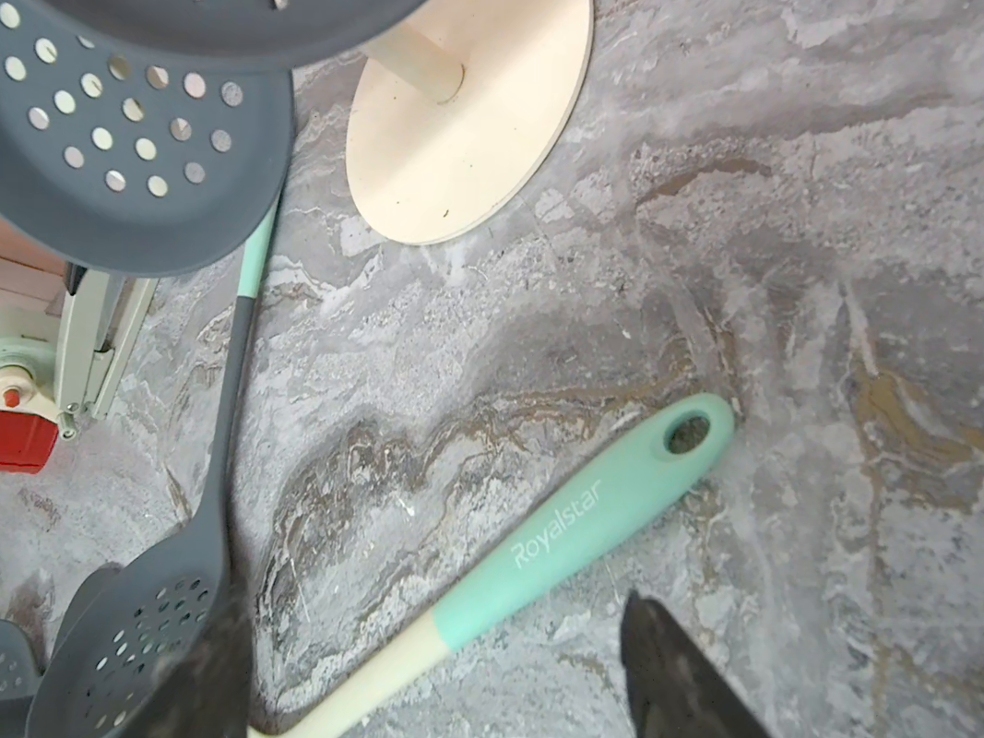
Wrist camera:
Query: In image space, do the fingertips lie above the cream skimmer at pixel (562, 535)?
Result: No
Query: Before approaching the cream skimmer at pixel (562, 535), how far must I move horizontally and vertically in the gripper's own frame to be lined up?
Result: Right 32 mm; down 49 mm
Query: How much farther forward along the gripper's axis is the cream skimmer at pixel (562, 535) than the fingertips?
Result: Approximately 65 mm
